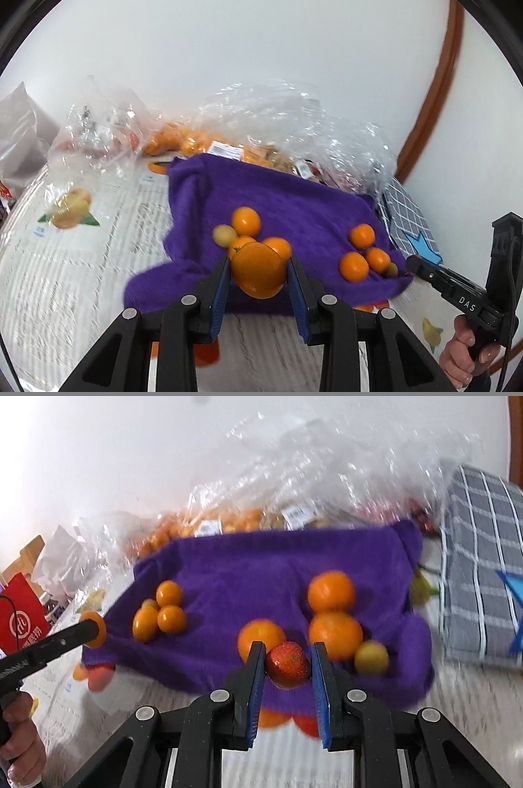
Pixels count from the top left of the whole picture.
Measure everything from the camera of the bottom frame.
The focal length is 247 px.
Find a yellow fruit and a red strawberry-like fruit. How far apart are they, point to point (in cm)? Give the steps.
Yellow fruit: pixel (370, 657), depth ≈ 16.3 cm
Red strawberry-like fruit: pixel (287, 665), depth ≈ 10.5 cm
Offset across the image ≈ 6.2 cm
Depth offset = 16.3 - 10.5 = 5.8 cm
Distance = sqrt(offset across the image^2 + depth offset^2) = sqrt(6.2^2 + 5.8^2) = 8.5 cm
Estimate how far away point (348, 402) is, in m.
0.279
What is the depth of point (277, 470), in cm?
39.2
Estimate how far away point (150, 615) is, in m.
0.243
